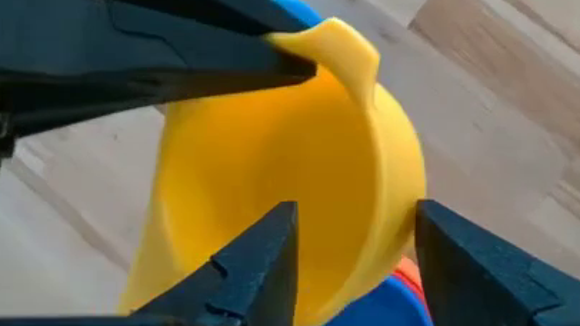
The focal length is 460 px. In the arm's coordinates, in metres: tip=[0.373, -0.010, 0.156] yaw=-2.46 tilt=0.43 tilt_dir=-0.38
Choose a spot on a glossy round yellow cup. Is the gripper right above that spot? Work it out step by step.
Glossy round yellow cup: at (307, 143)
Where the gripper would land: (363, 219)
Error right in the picture ≈ -0.019 m
Error up in the picture ≈ 0.018 m
Picture right, in the arm's axes = (cos(yaw), sin(yaw)) = (cos(-2.46), sin(-2.46)) = (-0.777, -0.630)
Picture up, in the arm's axes = (-sin(yaw), cos(yaw)) = (0.630, -0.777)
Move = error right × picture right + error up × picture up = -0.019 × (-0.777, -0.630) + 0.018 × (0.630, -0.777) = (0.026, -0.002) m
New position = tip + move = (0.373, -0.010) + (0.026, -0.002) = (0.399, -0.012) m
Distance to move = √(0.026² + (-0.002)²) = 0.026 m
Lined up (within 0.02 m)? 0.026 ≥ 0.02, so no
